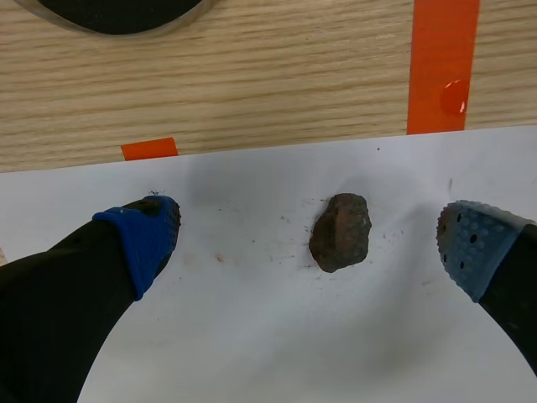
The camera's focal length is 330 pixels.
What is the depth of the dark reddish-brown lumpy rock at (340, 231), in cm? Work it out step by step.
Real size ≈ 2.8 cm
Edges: (335, 270), (346, 193)
Apparent size = sqrt((346 - 335)^2 + (270 - 193)^2) = 78 px
Depth = focal length * real size / apparent size = 330 * 2.8 / 78 = 11.8 cm
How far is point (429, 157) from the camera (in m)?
0.120
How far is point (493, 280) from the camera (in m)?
0.086
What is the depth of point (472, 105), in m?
0.114
